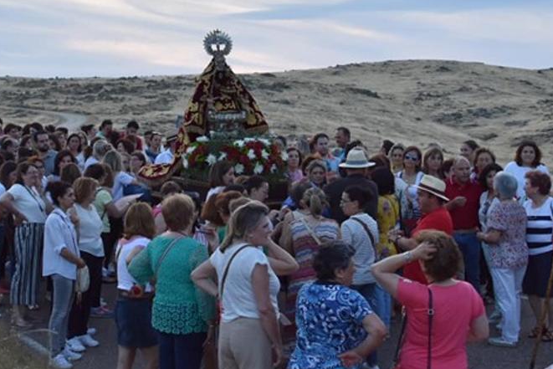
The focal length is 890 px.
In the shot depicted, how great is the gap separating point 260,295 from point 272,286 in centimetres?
26

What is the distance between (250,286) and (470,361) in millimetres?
3692

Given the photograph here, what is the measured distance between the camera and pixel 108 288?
12.0m

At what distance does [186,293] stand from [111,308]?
4.65 meters

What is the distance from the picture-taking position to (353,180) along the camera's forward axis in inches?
335

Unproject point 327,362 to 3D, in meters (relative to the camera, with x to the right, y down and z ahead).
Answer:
(0.29, 1.02, 5.27)

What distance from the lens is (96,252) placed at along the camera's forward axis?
9.64 metres

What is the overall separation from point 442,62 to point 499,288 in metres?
63.2

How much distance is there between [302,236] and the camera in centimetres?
762

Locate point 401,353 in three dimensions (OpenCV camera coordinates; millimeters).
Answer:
(742, 1002, 5463)

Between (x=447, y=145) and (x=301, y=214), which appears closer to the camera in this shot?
(x=301, y=214)

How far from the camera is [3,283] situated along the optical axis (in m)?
11.3

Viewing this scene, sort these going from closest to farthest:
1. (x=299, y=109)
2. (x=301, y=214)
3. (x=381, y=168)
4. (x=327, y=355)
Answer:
(x=327, y=355) < (x=301, y=214) < (x=381, y=168) < (x=299, y=109)

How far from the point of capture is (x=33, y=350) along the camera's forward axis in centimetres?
884

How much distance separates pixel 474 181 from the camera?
427 inches

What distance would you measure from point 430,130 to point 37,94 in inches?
897

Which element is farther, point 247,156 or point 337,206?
point 247,156

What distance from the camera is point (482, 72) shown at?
65716mm

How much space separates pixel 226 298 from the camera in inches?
236

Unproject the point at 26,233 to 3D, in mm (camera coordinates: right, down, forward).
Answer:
(-2714, 529, 9584)

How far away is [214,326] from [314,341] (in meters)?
2.76

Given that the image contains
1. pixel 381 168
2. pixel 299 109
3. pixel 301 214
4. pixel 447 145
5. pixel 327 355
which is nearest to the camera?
pixel 327 355

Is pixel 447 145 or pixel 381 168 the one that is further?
pixel 447 145
